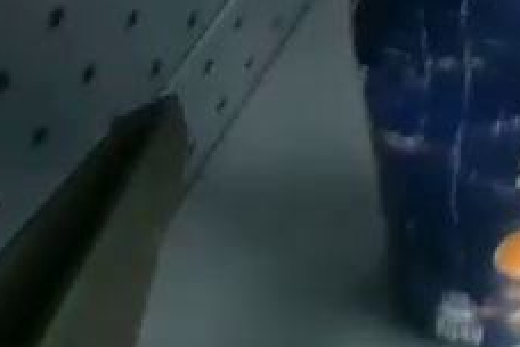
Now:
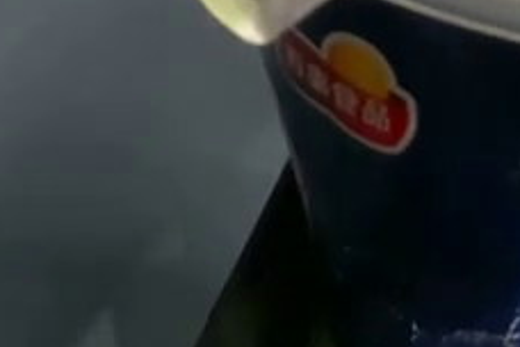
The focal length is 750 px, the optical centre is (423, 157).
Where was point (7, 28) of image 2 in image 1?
[332, 124]
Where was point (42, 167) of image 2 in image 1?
hidden
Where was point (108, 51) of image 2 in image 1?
hidden
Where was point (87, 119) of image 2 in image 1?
hidden
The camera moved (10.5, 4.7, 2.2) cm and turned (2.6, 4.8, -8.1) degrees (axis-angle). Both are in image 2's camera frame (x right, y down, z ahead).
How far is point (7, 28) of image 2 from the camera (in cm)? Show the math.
Match in image 1: (332, 124)
Lens distortion: small
With the camera's turn undone = (332, 124) rotated by (-2.6, -4.8, 8.1) degrees = (271, 141)
Parallax in x = 271 - 7 = 264 px
Pixels from centre = 271 - 423 = -152 px
Depth = (focal length · move right - pixels from centre · move ahead) / parallax = (750 · 10.5 - (-152) · 2.2) / 264 = (7875 - (-334.4)) / 264 = 8209.4 / 264 = 31.1 cm
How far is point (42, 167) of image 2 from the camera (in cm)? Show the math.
Match in image 1: hidden, so can't triangulate
Estimated depth ≈ 26.7 cm
